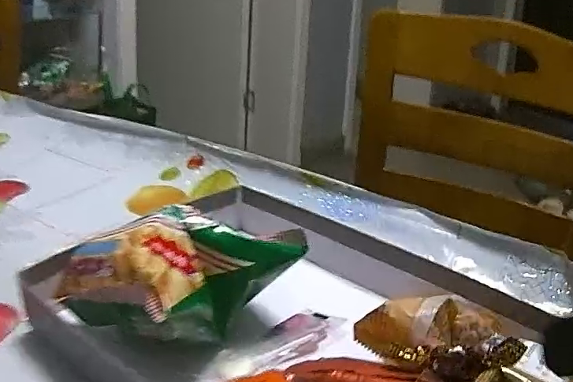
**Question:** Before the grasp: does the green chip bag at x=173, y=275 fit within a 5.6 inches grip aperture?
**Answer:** yep

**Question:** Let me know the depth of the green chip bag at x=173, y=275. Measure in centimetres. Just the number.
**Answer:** 28.4

